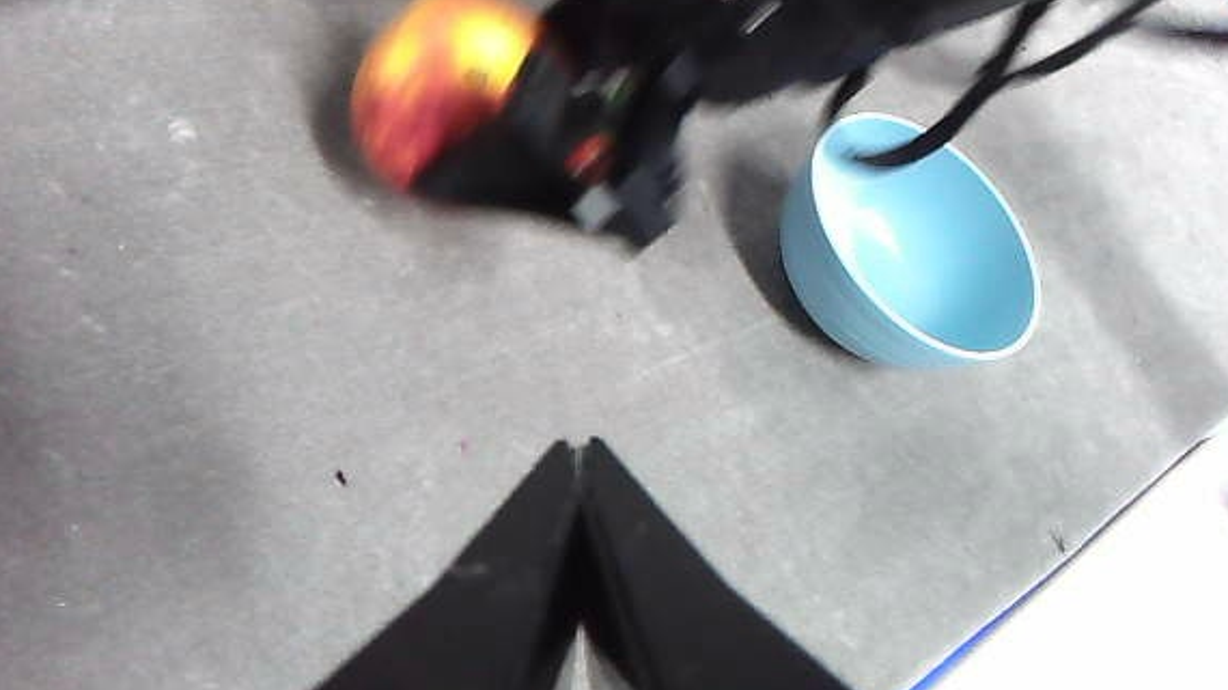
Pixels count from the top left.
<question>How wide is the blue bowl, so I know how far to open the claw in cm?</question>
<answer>Roughly 11.8 cm.</answer>
